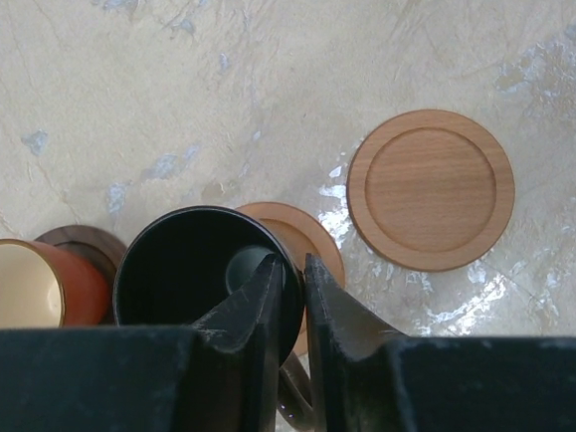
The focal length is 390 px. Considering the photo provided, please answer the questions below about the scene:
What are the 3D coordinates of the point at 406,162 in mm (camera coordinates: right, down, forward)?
(66, -30, 217)

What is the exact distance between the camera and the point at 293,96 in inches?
9.28

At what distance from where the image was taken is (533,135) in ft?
0.701

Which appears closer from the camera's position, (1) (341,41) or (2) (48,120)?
(1) (341,41)

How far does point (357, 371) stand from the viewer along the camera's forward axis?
46 mm

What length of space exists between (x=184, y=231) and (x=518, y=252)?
0.176 metres

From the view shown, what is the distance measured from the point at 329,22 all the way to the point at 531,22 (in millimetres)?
117

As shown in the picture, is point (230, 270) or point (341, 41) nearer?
point (230, 270)

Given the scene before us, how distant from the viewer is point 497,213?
20.6 cm

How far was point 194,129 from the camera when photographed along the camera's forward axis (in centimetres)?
24.3

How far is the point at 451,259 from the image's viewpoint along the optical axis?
0.208 metres

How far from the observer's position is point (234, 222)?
0.145 meters

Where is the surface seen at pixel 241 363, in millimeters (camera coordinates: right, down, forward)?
(-6, 19, 51)

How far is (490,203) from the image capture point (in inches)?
8.17

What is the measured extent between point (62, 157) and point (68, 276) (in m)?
0.104

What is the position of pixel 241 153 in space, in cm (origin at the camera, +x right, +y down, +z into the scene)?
(-2.8, -3.7, 23.7)

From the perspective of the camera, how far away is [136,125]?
24.8cm

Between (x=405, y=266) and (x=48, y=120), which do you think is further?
(x=48, y=120)

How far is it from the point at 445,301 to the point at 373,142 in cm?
9.6

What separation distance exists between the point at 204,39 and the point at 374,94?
4.45 inches

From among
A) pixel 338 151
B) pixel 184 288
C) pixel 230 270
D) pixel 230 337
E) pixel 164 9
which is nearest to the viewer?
pixel 230 337

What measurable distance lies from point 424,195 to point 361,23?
0.112m

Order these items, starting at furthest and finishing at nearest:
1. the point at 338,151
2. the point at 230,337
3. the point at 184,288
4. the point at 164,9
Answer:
the point at 164,9 → the point at 338,151 → the point at 184,288 → the point at 230,337
